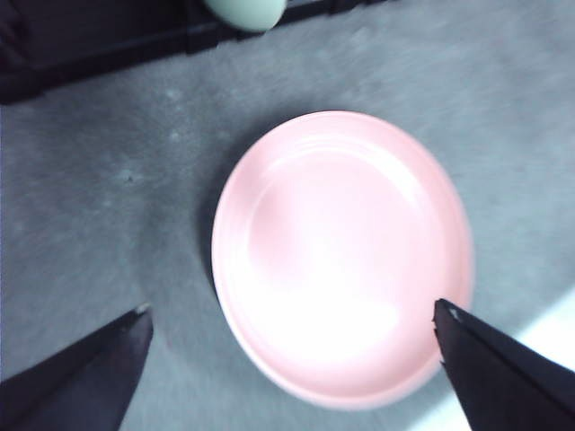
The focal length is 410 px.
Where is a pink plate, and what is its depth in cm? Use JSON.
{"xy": [341, 256], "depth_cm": 30.9}
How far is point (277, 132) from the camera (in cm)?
27.5
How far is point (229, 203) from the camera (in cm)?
26.4
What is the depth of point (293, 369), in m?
0.268
